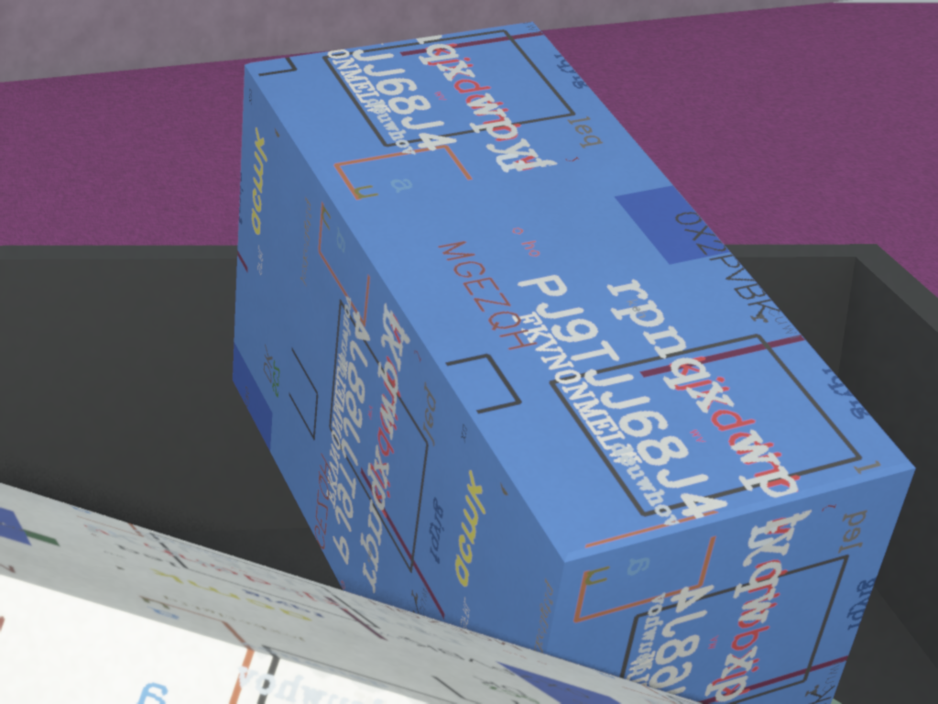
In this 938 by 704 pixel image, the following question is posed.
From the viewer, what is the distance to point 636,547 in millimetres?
261

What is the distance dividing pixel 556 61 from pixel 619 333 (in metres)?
0.077

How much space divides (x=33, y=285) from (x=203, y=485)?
0.217 feet

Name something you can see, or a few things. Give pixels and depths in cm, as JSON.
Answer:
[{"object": "box", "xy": [543, 378], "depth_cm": 28.3}]

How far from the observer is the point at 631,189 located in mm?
322

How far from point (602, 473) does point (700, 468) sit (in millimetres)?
14

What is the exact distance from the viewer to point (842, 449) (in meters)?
0.278

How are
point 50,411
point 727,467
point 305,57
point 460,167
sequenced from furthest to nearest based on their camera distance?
1. point 50,411
2. point 305,57
3. point 460,167
4. point 727,467

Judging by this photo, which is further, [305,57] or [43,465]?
[43,465]

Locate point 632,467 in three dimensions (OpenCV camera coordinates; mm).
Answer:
(23, 16, 270)

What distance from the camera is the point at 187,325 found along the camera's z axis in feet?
1.498

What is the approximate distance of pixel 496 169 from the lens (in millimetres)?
322

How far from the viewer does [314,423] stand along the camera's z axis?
344 mm

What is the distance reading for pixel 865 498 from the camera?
277mm

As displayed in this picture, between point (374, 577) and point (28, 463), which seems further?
point (28, 463)

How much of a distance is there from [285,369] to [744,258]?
16.3cm

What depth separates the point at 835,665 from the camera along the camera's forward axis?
0.305 m

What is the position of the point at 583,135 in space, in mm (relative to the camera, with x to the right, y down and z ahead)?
(20, -38, 333)
